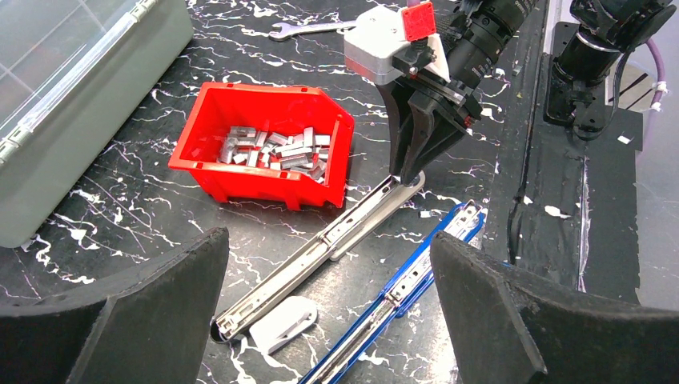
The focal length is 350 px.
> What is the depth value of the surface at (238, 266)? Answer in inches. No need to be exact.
15
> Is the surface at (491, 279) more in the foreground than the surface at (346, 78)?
Yes
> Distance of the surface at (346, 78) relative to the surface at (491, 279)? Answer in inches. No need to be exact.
18
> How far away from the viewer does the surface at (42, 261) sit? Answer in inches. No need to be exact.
16
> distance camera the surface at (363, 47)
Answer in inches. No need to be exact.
9
